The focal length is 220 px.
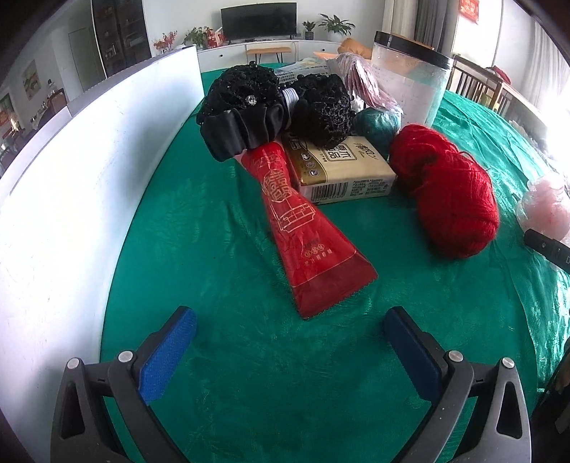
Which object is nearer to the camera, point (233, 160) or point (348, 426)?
point (348, 426)

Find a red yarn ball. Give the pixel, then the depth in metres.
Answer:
(444, 188), 0.110 metres

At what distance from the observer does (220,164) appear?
18.6cm

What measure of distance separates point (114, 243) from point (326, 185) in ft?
0.512

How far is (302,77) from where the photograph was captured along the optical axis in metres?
0.146

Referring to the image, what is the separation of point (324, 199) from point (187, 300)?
0.360 ft

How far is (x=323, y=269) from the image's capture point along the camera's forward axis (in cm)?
10.9

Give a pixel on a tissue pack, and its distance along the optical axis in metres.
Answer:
(339, 170), 0.140 metres

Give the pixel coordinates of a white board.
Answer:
(88,185)

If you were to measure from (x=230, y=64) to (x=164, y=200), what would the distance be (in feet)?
9.345

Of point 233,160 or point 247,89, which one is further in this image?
point 233,160

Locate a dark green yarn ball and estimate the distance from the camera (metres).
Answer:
(378,125), 0.156 metres

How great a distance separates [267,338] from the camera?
10.3cm

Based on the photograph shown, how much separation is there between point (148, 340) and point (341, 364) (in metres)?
0.091

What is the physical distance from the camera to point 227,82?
0.125 meters

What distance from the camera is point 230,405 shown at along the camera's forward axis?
3.24 inches

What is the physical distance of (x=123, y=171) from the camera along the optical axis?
136 millimetres

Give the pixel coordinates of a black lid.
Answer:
(413, 48)

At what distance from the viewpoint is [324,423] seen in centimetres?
7.6

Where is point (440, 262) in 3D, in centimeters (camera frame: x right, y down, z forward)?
(10.8, 2.0, 12.6)

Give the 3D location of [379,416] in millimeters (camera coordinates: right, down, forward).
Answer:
(48, 92, 75)

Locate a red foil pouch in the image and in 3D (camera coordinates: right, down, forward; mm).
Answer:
(303, 227), at (10, -2, 116)

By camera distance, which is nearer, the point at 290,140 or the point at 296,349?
the point at 296,349
